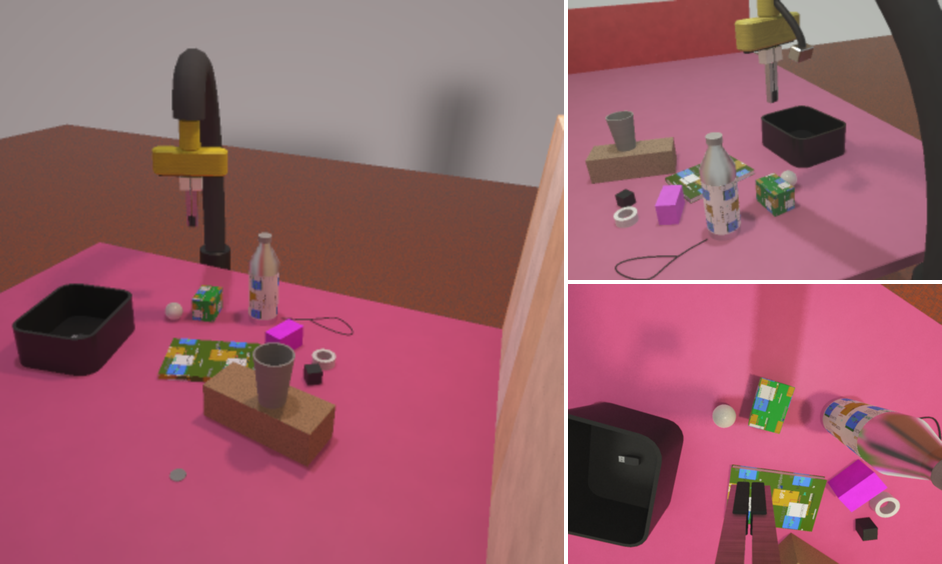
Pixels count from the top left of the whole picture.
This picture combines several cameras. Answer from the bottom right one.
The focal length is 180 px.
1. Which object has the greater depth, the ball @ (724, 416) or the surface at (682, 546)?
The farther one is the surface at (682, 546).
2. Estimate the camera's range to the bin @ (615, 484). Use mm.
363 millimeters from the camera.
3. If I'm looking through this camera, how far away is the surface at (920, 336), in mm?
Looks like 292 millimeters.
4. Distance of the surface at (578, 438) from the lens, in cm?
Maybe 31.0 centimeters.
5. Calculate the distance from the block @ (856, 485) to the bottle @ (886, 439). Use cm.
My estimate is 17.2 centimeters.
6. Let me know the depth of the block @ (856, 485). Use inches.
Roughly 12.2 inches from the viewpoint.
